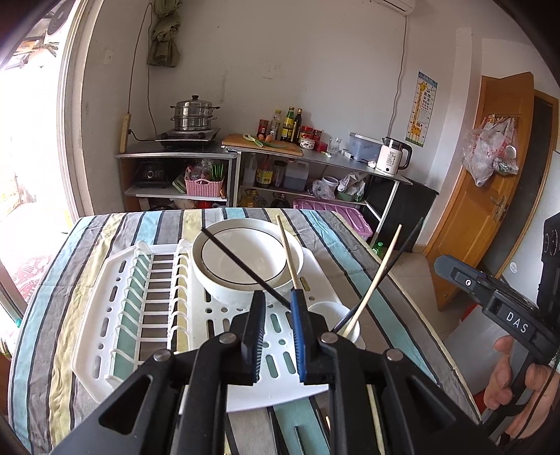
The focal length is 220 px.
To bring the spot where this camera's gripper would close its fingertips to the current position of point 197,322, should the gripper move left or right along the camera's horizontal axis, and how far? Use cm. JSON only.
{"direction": "left", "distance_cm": 10.6}

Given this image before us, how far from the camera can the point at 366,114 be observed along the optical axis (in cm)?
132.5

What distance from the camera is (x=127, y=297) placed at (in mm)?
259

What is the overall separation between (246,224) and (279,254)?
79 millimetres

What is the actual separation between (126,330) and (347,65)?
1.786 metres

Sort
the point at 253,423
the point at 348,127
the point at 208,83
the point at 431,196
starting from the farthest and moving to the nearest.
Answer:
1. the point at 431,196
2. the point at 348,127
3. the point at 208,83
4. the point at 253,423

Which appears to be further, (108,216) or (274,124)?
(274,124)

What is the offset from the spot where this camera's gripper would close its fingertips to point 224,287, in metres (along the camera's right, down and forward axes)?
(-0.057, 0.018, 0.100)

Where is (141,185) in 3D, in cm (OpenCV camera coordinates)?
(-85.8, -34.9, 114.3)

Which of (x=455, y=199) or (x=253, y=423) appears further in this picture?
(x=455, y=199)

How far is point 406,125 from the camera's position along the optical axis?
1363mm

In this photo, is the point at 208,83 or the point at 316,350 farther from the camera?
the point at 208,83

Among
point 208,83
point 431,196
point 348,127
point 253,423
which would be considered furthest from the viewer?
point 431,196

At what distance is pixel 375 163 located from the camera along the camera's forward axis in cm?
122.5

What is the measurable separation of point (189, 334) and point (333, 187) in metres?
1.464

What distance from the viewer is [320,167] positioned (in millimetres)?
1554

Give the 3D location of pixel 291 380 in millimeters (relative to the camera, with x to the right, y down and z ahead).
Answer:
(17, 163, 212)

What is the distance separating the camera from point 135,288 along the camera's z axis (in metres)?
0.277

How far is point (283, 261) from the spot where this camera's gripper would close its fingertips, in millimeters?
158

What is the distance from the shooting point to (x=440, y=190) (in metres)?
1.507

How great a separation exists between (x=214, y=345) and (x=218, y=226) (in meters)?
0.267

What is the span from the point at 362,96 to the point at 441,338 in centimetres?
181.8

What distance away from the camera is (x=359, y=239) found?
0.512 metres

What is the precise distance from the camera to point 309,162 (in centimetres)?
151.2

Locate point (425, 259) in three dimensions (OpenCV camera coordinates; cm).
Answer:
(151.2, 18.9, 180.7)

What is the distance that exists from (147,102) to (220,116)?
1.809 ft

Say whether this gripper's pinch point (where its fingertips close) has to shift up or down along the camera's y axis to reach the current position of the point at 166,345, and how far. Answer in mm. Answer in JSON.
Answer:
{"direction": "down", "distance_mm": 97}
